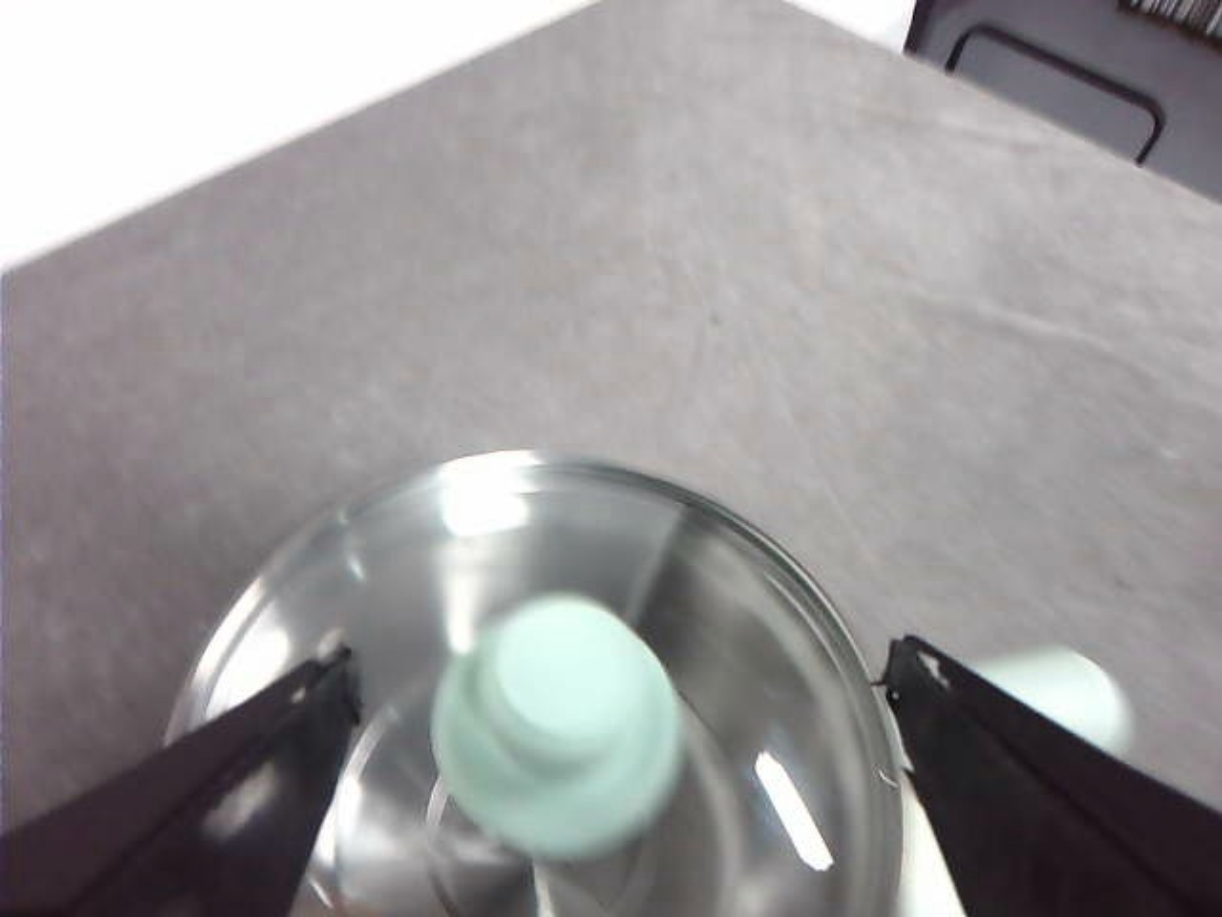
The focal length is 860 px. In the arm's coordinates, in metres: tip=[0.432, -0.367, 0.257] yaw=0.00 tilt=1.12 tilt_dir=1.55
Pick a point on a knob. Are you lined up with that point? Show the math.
Knob: at (558, 719)
Where the gripper would land if lowered vertically: (614, 823)
Gap right in the picture ≈ -0.011 m
Gap up in the picture ≈ 0.009 m
Picture right, in the arm's axes = (cos(yaw), sin(yaw)) = (cos(0.00), sin(0.00)) = (1.000, 0.000)
Picture up, in the arm's axes = (-sin(yaw), cos(yaw)) = (0.000, 1.000)
Move = gap right × picture right + gap up × picture up = -0.011 × (1.000, 0.000) + 0.009 × (0.000, 1.000) = (-0.011, 0.009) m
Goal = tip + move = (0.432, -0.367) + (-0.011, 0.009) = (0.421, -0.358) m
Distance to move = √((-0.011)² + 0.009²) = 0.014 m
Lined up (within 0.02 m)? 0.014 < 0.02, so yes
